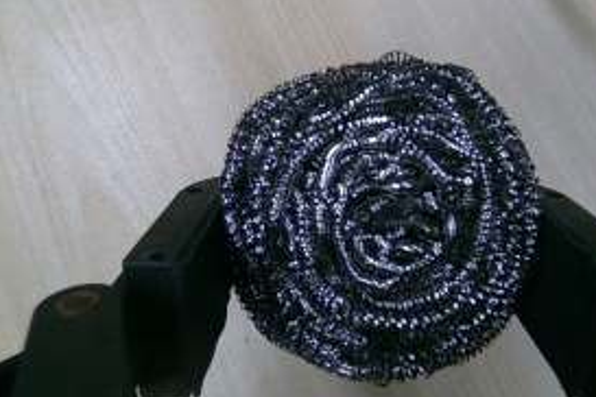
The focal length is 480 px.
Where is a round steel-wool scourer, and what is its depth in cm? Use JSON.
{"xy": [380, 195], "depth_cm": 6.4}
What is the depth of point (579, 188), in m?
0.138
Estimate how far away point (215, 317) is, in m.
0.079
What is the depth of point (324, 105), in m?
0.066
